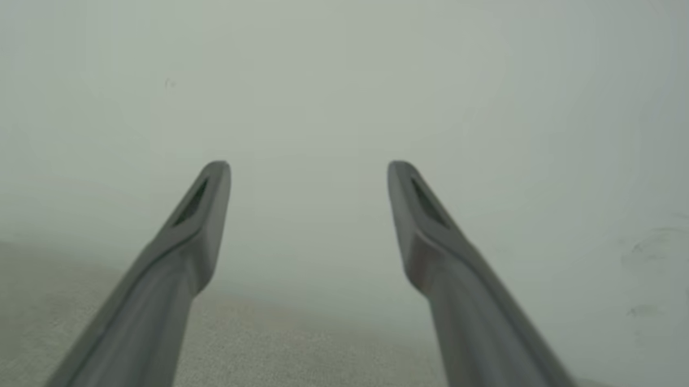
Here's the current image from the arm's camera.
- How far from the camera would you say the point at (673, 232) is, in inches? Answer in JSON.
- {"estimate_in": 22.1}
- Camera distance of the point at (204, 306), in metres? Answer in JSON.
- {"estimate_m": 0.485}
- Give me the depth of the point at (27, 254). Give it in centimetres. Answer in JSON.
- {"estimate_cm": 53.3}
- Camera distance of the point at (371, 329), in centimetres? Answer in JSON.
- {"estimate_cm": 67.8}
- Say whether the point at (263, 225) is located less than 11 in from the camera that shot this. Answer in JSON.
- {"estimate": false}
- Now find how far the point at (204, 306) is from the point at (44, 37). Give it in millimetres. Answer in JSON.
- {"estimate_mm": 581}
